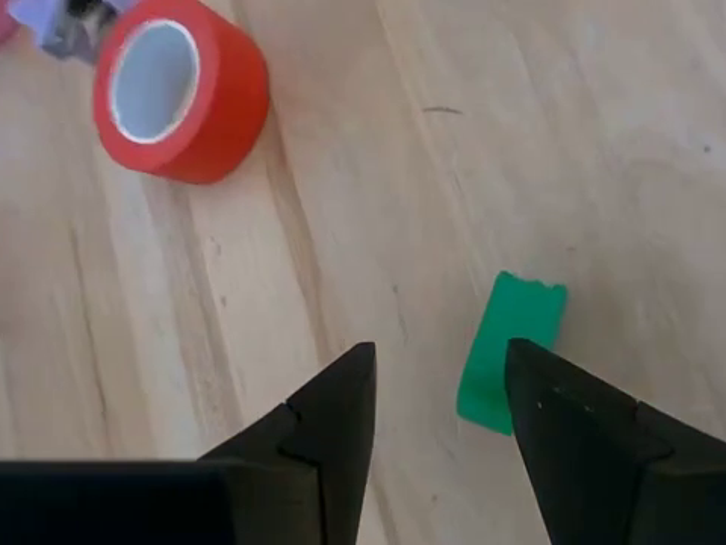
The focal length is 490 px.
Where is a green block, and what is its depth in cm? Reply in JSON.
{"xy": [527, 303], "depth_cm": 11.9}
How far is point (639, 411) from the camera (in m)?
0.071
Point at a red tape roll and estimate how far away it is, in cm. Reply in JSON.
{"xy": [180, 77], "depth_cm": 17.1}
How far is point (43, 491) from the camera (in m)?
0.036
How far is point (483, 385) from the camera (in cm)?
11.7
